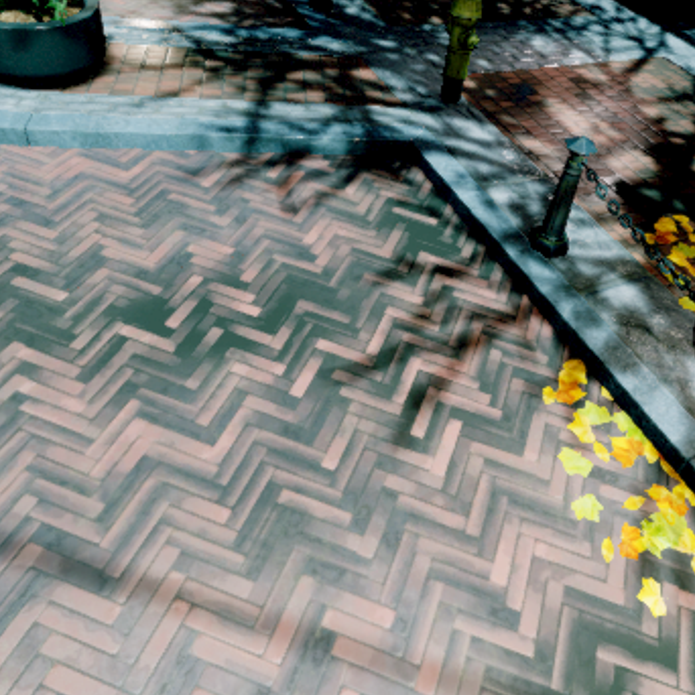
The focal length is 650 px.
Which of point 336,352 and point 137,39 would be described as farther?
point 137,39

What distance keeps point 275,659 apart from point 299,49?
5.48m

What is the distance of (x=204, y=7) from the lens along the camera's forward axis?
7.18m

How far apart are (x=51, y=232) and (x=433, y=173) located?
273 cm

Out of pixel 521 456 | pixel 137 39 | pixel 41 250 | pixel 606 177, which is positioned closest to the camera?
pixel 521 456

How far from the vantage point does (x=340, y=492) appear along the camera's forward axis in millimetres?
3299

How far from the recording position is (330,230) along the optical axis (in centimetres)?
464

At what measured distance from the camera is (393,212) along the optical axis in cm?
483

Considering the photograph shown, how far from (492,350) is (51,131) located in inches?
144

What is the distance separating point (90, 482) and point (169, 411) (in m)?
0.48

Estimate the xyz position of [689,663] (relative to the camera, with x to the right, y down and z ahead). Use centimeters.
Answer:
(148, 134, 283)

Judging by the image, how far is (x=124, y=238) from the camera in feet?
14.6

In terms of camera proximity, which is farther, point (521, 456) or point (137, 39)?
point (137, 39)

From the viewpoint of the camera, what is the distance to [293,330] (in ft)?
13.1

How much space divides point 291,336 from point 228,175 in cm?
173

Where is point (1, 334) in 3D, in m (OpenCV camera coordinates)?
(-1.87, -0.11, 3.86)

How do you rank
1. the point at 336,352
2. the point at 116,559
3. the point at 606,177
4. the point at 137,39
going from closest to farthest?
the point at 116,559
the point at 336,352
the point at 606,177
the point at 137,39

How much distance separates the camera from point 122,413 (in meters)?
3.55

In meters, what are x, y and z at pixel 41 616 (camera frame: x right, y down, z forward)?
(-1.17, 1.02, 2.91)

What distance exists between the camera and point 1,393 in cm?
360

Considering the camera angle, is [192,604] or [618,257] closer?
[192,604]

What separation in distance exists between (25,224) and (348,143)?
2390 millimetres

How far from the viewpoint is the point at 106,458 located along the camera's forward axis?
3.38m
